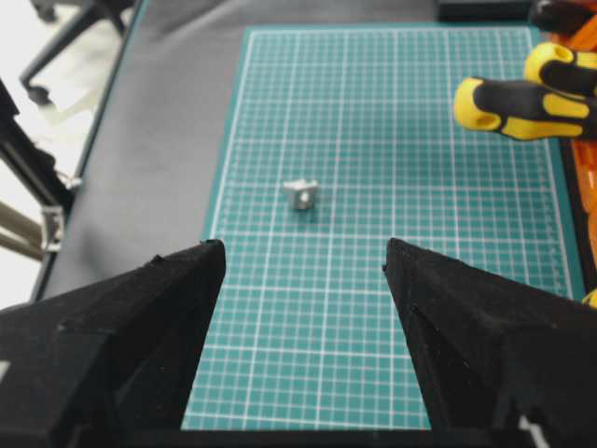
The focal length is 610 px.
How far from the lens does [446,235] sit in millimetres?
471

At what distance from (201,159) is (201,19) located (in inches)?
7.37

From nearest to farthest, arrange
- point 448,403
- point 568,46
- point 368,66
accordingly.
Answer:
point 448,403 → point 568,46 → point 368,66

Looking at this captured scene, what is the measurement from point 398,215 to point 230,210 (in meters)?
0.138

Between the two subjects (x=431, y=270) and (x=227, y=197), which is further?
(x=227, y=197)

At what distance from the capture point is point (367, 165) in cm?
51.6

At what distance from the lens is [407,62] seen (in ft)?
1.886

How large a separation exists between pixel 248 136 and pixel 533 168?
0.245 meters

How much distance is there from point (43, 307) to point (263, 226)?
405 millimetres

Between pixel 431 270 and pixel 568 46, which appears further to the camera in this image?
pixel 568 46

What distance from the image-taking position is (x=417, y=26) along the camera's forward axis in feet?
1.962

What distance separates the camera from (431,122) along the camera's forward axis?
534 millimetres

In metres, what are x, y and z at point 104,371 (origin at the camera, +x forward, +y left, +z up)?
(0.077, 0.024, -0.017)

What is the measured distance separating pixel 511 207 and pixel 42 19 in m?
1.804

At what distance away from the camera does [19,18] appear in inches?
74.68

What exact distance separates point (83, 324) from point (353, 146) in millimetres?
458

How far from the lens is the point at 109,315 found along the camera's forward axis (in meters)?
0.091

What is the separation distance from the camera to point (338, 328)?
1.443ft

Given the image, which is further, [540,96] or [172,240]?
[172,240]

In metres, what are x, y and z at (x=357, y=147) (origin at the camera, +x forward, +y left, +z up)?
(0.527, -0.054, 0.074)

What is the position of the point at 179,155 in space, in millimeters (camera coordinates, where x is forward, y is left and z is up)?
(547, 104, 70)

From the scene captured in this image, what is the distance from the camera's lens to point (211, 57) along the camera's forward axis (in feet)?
1.995

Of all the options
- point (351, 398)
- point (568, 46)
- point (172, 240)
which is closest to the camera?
point (568, 46)
